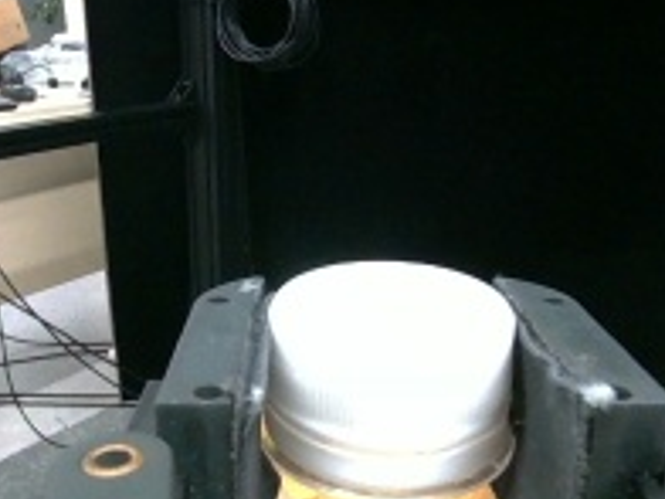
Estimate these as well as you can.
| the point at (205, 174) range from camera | 4 ft. |
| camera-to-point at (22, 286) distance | 5 ft. |
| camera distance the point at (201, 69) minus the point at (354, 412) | 4 ft. |
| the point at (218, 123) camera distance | 4 ft. |
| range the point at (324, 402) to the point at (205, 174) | 4 ft. |
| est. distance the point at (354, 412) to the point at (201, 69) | 4 ft. |
